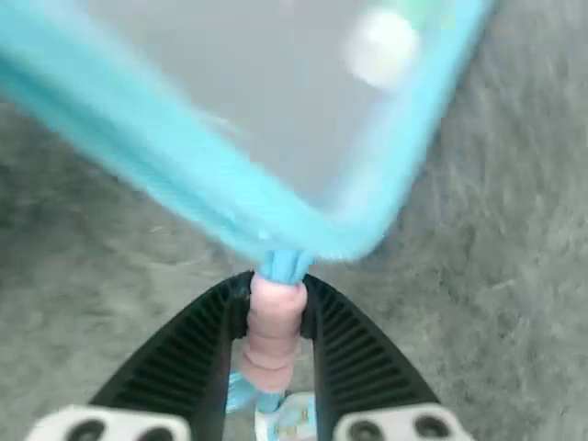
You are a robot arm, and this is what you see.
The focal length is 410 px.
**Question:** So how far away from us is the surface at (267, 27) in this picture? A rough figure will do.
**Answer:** About 171 millimetres

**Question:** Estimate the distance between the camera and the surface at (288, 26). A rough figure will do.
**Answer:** About 171 millimetres

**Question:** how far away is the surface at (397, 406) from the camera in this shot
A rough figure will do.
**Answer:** About 81 millimetres

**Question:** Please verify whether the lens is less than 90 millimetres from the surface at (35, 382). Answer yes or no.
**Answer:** No

